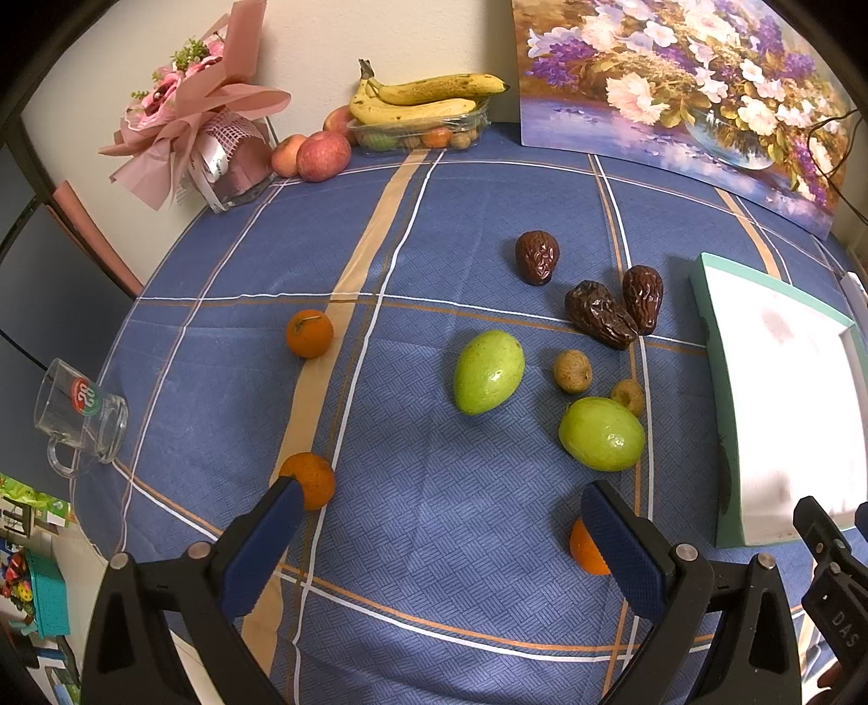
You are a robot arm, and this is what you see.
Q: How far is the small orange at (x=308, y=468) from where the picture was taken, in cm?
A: 17.6 cm
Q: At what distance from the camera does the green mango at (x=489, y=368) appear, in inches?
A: 7.1 in
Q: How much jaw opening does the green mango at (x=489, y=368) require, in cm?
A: 3.7 cm
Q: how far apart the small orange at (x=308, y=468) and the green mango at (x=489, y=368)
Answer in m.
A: 0.117 m
